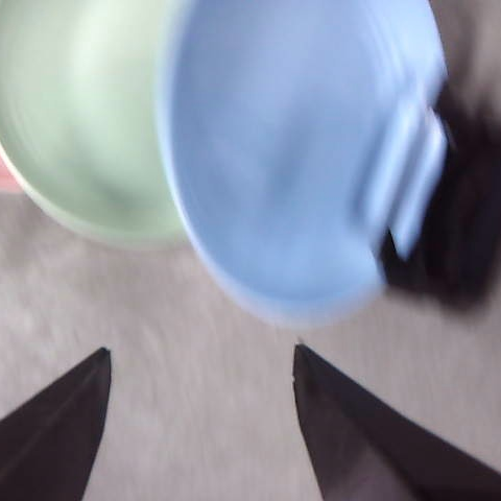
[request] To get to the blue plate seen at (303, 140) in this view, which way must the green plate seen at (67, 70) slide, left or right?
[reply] right
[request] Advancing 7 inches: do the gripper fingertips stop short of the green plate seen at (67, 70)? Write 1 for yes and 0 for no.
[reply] 1
